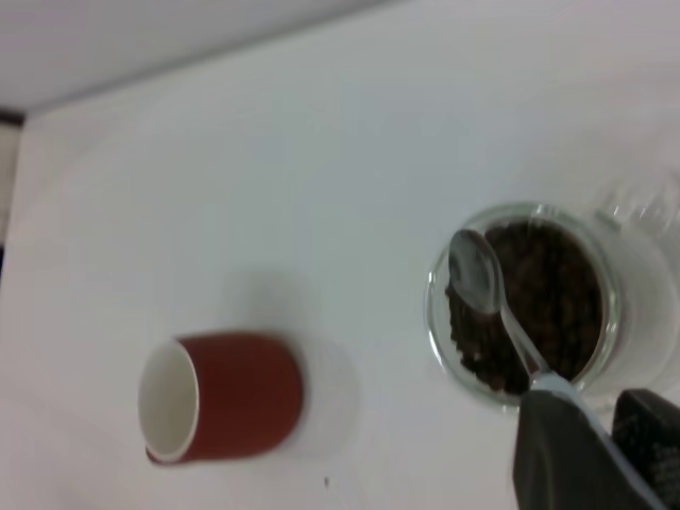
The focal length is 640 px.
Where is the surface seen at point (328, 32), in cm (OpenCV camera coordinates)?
(-0.4, -16.9, 48.1)

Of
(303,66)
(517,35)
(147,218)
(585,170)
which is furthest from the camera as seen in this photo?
(147,218)

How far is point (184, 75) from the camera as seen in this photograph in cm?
62.1

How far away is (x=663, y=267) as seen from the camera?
29.6cm

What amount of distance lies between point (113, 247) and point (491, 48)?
0.463m

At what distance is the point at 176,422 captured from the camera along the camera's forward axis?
0.439 m

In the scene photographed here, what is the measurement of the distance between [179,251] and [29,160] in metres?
0.420

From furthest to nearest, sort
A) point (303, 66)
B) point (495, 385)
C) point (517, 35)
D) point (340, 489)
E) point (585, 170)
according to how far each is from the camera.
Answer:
point (303, 66) → point (340, 489) → point (517, 35) → point (585, 170) → point (495, 385)

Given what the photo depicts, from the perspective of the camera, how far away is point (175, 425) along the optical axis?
43.7 cm

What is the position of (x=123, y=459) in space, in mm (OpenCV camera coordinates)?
(-204, 192, 630)

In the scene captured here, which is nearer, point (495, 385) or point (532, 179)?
point (495, 385)

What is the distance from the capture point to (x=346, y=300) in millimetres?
439

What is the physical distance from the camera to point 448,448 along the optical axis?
0.370 m

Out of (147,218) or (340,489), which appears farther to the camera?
(147,218)

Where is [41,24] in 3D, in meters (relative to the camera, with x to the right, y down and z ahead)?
(-0.261, -0.211, 0.581)

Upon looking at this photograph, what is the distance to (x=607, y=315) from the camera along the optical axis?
9.47 inches

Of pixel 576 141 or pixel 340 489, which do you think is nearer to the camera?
pixel 576 141

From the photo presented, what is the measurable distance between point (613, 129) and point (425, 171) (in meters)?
0.115

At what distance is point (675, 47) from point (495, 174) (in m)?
0.105

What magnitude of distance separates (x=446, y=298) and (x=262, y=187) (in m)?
0.260

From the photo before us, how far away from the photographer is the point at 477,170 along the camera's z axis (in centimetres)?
37.6

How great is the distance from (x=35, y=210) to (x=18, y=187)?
8.2 centimetres

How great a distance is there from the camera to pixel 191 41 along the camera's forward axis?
1.878 feet
